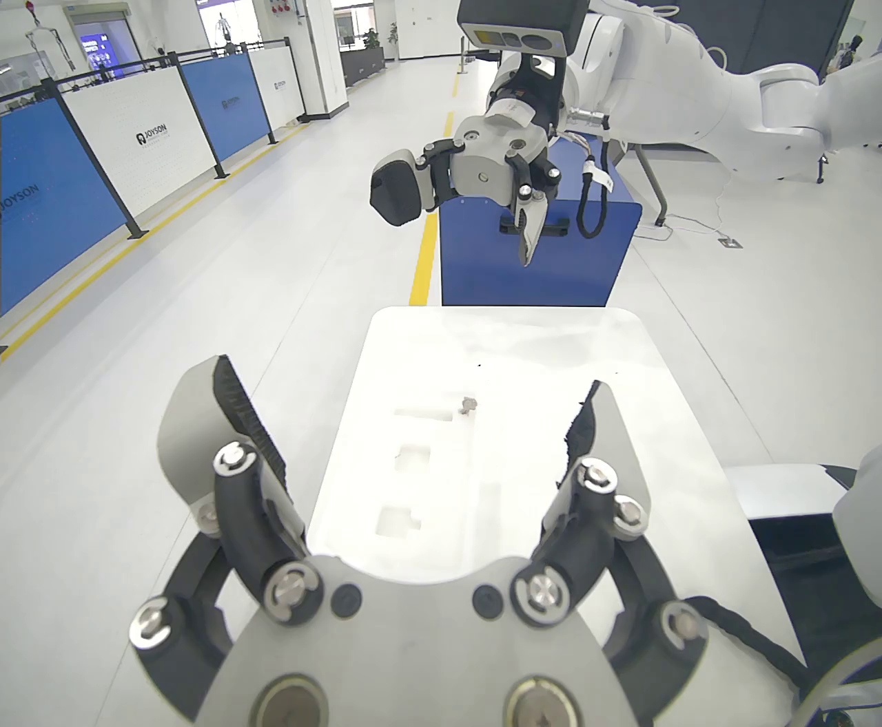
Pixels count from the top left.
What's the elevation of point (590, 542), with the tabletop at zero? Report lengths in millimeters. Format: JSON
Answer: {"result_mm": 381}
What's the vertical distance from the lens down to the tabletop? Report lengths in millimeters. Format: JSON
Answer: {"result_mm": 459}
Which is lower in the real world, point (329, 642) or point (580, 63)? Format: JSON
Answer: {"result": "point (329, 642)"}
